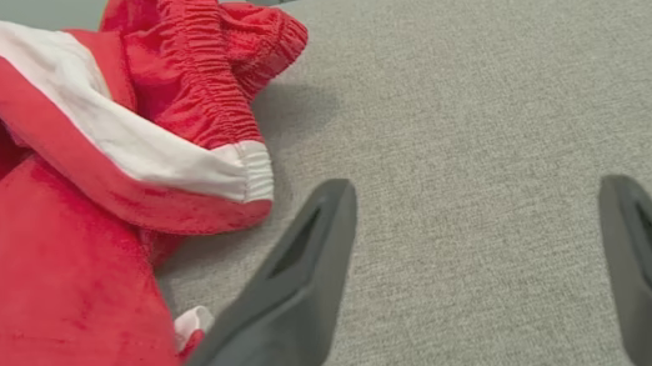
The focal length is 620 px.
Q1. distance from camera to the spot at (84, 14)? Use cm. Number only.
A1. 76.2

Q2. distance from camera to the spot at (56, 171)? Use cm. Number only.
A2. 25.2

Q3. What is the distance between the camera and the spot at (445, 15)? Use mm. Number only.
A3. 364

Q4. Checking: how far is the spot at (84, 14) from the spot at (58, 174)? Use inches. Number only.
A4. 22.5

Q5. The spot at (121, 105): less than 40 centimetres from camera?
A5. Yes.

